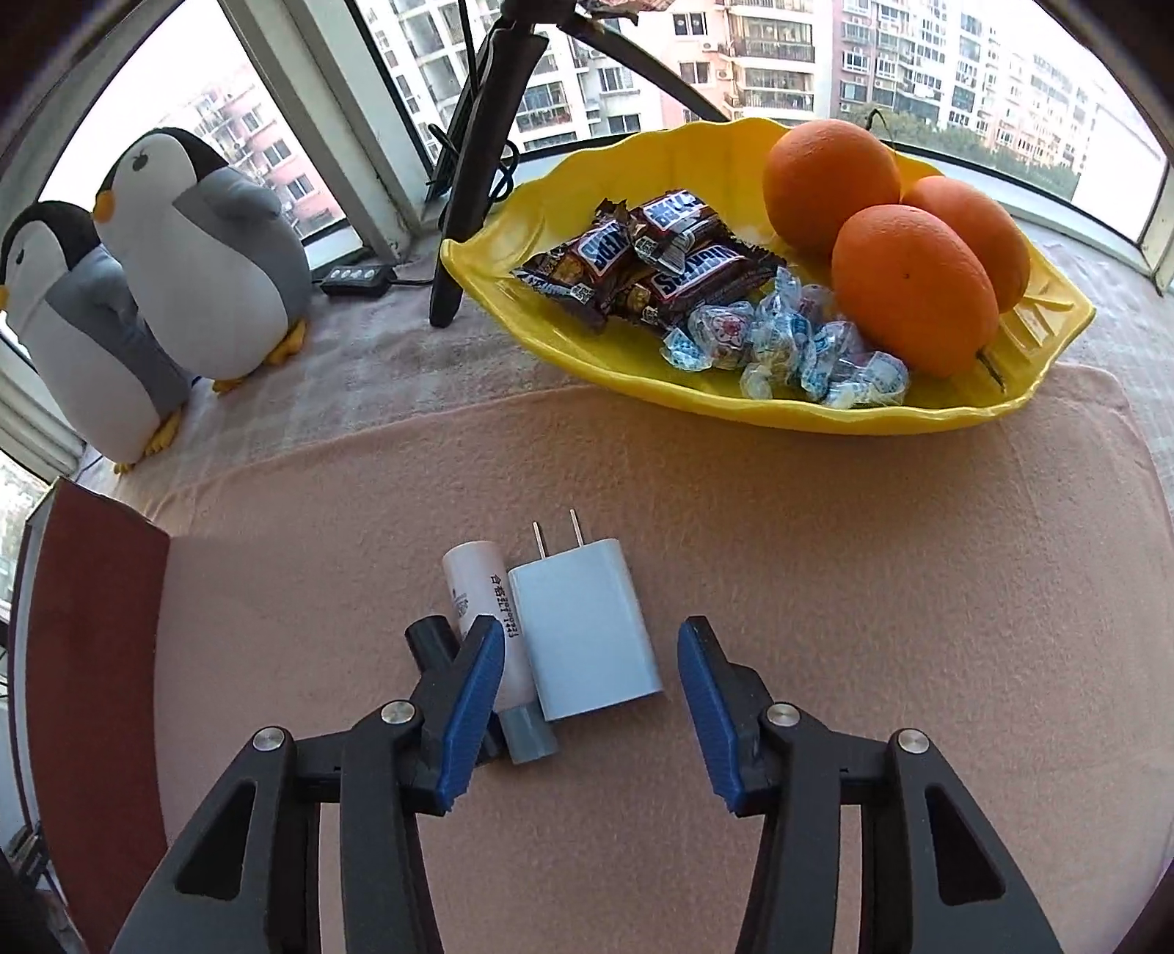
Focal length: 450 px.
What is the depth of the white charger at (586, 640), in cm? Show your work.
True size ≈ 4.6 cm
Edges: (563, 551), (604, 706)
Size in pixels = √((604 - 563)² + (706 - 551)²) = 160 px
Depth = focal length × true size / size in pixels = 450 × 4.6 / 160 = 12.9 cm
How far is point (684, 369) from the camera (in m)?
0.148
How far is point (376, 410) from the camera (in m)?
0.205
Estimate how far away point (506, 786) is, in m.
0.127
